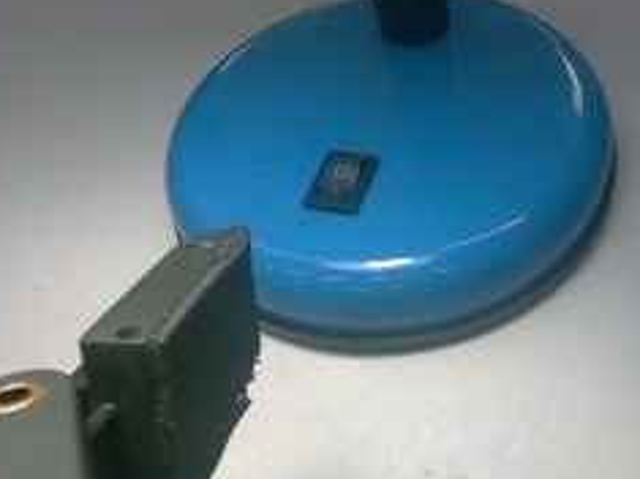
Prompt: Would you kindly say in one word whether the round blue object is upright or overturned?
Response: Upright

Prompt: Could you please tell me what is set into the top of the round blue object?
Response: A black rocker switch

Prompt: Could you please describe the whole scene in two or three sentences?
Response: A glossy blue round base with a black rocker switch and a dark post rests on a pale, plain surface. A dark gripper finger with a worn edge reaches in from the lower left.

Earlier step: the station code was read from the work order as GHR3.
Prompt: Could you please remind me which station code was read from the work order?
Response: The station code was GHR3.

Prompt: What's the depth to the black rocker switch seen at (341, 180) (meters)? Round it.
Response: 0.16

